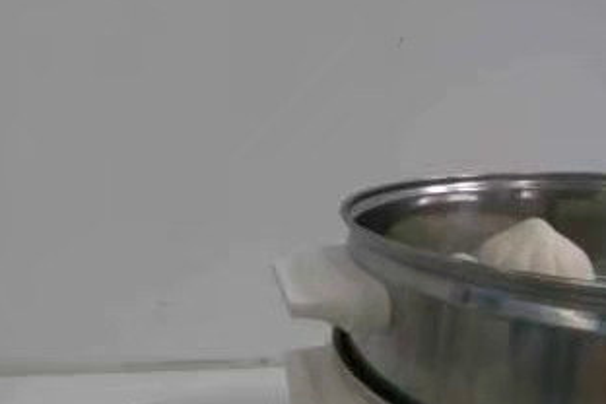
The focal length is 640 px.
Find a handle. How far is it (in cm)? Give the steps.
Position in the image: (331, 292)
Endpoints: (286, 301), (380, 283)
Apparent size = sqrt((380 - 286)^2 + (301 - 283)^2) = 96 px
True size: about 4.3 cm
Distance from the camera = focal length * true size / apparent size = 640 * 4.3 / 96 = 28.7 cm
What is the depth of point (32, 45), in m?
0.584
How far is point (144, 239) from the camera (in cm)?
64.0
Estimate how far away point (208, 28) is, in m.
0.586
